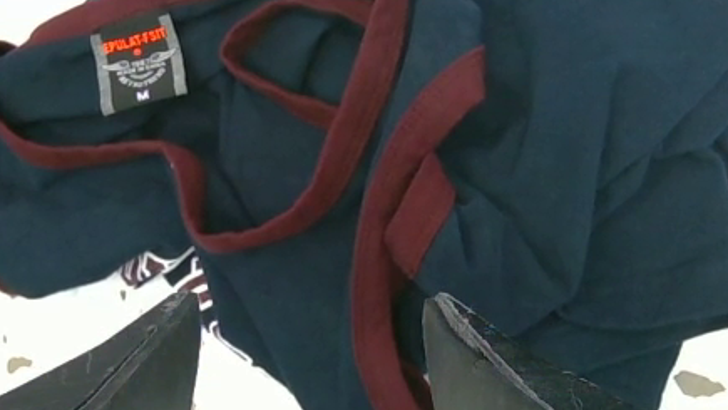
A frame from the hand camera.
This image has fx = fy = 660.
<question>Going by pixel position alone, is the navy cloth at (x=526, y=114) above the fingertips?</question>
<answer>yes</answer>
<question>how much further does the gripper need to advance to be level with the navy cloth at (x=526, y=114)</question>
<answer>106 millimetres</answer>
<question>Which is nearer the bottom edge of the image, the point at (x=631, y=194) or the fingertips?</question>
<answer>the fingertips</answer>
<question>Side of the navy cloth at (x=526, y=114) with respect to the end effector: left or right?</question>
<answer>right</answer>
